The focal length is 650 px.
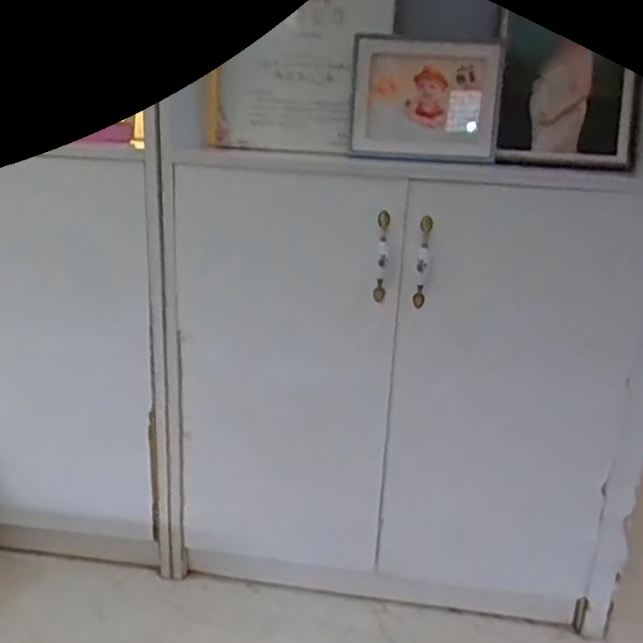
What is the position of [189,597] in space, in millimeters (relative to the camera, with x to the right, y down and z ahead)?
(-244, 511, 1206)

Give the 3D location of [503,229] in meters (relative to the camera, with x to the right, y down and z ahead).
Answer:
(0.263, -0.133, 0.940)

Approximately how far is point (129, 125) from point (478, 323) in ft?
2.29

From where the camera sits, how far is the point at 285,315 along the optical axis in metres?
1.07

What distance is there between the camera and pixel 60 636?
1101mm

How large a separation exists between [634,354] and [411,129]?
19.27 inches

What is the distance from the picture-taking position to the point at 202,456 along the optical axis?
1.16 m

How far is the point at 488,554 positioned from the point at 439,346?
43.0 cm

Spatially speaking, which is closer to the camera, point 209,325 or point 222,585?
point 209,325

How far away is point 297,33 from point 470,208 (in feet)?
1.59

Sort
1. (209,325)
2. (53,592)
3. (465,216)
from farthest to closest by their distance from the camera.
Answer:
(53,592) → (209,325) → (465,216)

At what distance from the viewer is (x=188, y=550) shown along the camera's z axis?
1.24 meters

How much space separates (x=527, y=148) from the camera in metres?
1.06

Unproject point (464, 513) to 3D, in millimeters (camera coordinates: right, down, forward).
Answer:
(275, 370, 1257)

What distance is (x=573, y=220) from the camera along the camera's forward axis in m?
0.85

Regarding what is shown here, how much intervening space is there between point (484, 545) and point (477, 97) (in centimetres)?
81.3

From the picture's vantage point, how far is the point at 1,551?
51.75 inches

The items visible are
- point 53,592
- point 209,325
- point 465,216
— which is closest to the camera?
point 465,216

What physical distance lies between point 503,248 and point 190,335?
525 mm

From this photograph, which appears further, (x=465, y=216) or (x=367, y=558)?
(x=367, y=558)

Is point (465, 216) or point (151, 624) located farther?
point (151, 624)

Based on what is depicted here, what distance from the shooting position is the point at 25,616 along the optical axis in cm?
115.5

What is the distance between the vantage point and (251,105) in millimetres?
1170
